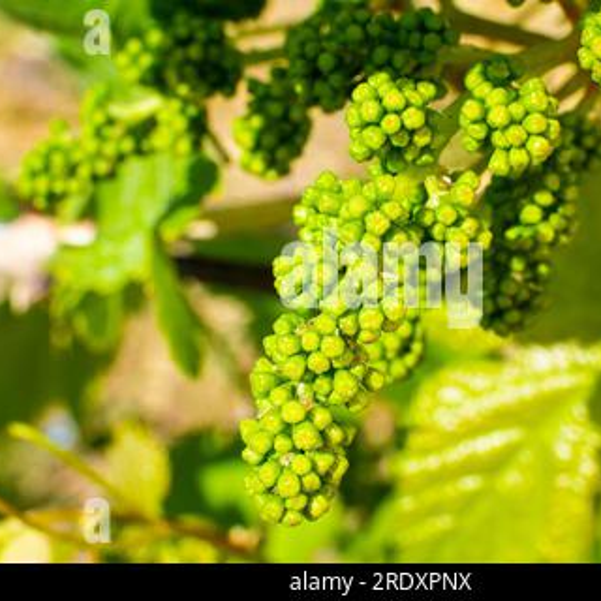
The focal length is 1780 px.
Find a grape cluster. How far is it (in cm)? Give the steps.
Position in the image: (340, 331)
Edges: (269, 519), (397, 177)
Apparent size = sqrt((397 - 269)**2 + (519 - 177)**2) = 365 px
Physical size ~ 6.0 cm
Depth = focal length * physical size / apparent size = 1780 * 6.0 / 365 = 29.3 cm
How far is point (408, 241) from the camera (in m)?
0.298
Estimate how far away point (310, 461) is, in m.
0.290
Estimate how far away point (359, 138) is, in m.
0.304
